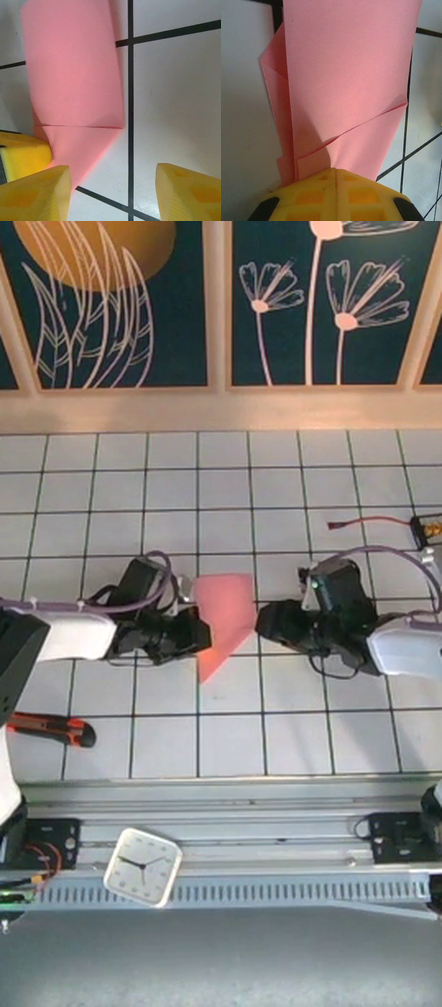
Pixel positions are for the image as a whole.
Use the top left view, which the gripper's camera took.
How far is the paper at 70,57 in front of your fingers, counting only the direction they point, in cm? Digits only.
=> 8.7
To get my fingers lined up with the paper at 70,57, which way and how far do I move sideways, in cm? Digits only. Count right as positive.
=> -3.0
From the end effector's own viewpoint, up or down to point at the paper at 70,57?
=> up
